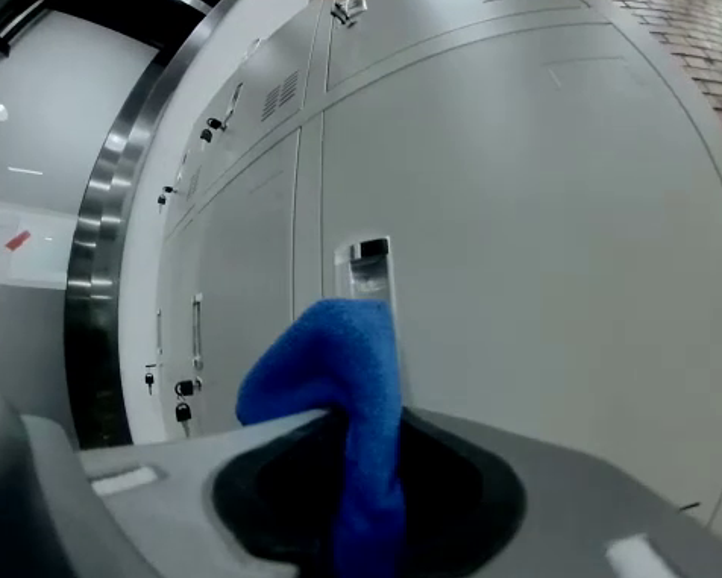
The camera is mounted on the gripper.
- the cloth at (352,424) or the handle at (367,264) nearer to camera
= cloth
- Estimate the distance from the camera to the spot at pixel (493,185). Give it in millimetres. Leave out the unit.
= 104
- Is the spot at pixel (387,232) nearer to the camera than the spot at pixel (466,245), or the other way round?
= spot at pixel (466,245)
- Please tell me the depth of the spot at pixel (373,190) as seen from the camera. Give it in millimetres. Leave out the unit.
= 146
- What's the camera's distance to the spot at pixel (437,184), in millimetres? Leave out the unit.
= 122
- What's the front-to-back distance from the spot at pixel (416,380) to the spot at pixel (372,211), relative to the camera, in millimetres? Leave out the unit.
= 27
